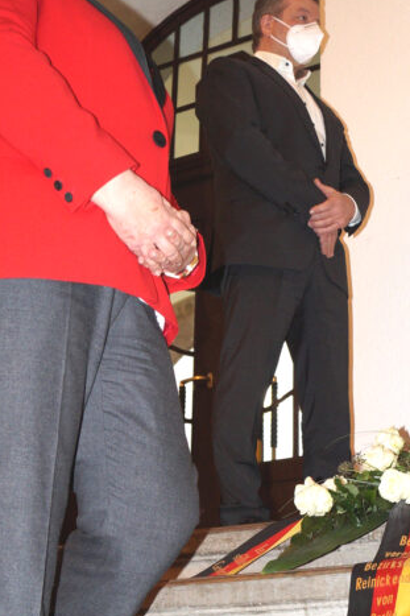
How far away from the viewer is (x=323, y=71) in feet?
14.3

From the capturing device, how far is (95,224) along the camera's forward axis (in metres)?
1.45

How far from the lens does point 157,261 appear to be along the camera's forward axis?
1.47 m

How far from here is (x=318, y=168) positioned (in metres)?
3.28

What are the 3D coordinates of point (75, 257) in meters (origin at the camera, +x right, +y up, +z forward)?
(-0.16, 0.06, 1.42)

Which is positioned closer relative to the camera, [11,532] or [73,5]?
[11,532]

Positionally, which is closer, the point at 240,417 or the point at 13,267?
the point at 13,267

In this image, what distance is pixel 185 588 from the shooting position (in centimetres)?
203

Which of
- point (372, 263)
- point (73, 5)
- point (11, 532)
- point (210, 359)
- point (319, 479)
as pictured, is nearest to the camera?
point (11, 532)

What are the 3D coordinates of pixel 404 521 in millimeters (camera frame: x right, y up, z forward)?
(354, -378, 1972)

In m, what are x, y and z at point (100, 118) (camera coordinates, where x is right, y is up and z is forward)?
(-0.14, 0.25, 1.58)

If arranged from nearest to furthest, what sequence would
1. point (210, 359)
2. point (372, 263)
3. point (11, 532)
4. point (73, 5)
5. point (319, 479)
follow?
1. point (11, 532)
2. point (73, 5)
3. point (319, 479)
4. point (372, 263)
5. point (210, 359)

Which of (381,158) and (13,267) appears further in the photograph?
(381,158)

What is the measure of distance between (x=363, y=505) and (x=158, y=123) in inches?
35.5

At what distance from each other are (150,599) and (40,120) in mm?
996

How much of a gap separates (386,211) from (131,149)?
2545 mm

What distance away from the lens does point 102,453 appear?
4.83ft

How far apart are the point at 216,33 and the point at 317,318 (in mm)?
2708

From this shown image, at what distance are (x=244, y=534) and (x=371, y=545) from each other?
1.27 ft

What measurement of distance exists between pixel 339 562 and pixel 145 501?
82cm

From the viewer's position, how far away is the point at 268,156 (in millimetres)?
3106

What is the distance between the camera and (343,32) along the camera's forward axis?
4.36 meters

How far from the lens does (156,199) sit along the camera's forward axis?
1.44m
